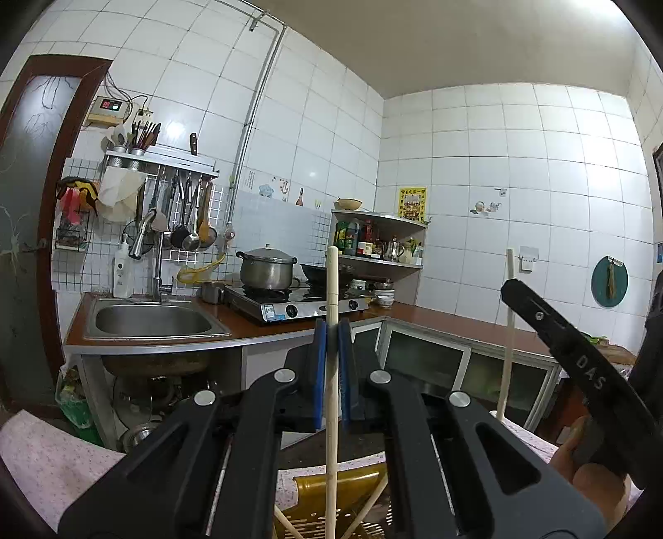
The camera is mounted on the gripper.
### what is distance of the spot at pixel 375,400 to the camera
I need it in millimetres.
Roughly 73 mm.

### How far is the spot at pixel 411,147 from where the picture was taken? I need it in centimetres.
It's 202.1 cm away.

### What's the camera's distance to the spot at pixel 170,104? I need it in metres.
The camera is 0.906 m from the spot at pixel 170,104.

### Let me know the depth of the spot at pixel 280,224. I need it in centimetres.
Around 155.2 cm.

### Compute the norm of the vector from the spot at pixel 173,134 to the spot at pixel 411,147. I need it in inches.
Best guess: 73.3 in.

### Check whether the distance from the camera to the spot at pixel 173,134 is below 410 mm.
no

